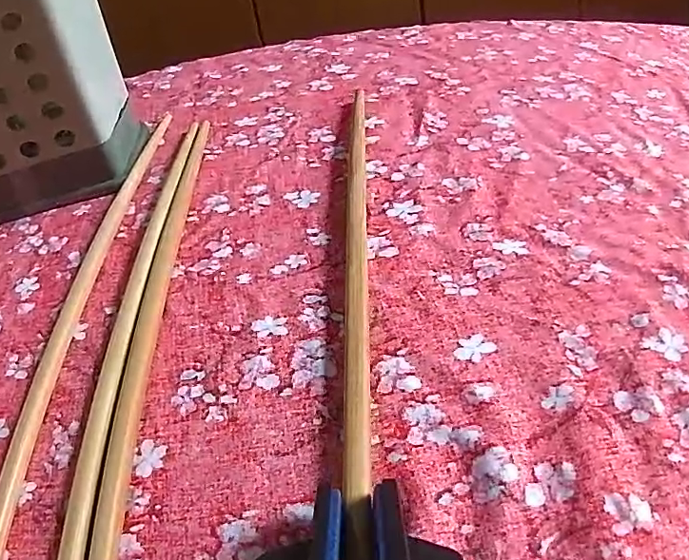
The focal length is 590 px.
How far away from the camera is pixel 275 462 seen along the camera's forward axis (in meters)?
0.141

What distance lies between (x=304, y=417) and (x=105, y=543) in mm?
61

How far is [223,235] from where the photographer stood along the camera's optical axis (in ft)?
0.696

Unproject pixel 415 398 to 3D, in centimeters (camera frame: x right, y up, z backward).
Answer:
(1.8, -3.1, -15.0)

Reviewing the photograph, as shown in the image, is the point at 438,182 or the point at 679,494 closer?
the point at 679,494

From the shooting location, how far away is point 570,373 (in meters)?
0.148

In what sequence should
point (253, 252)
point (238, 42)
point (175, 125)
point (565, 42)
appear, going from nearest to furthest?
point (253, 252)
point (175, 125)
point (565, 42)
point (238, 42)

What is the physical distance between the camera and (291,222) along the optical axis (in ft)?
0.695

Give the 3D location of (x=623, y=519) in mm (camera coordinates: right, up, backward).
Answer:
(64, -53, -115)

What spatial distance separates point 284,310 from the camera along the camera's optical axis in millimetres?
179

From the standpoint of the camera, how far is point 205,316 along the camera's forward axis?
182 millimetres

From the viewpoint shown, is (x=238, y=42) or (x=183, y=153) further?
(x=238, y=42)

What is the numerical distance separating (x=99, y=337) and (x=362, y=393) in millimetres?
93

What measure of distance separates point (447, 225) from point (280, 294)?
0.062 m

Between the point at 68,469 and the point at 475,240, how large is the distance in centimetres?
14.5

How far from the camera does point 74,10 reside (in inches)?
8.02

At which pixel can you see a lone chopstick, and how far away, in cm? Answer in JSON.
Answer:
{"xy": [356, 306], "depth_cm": 17.2}

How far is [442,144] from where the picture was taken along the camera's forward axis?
238 mm
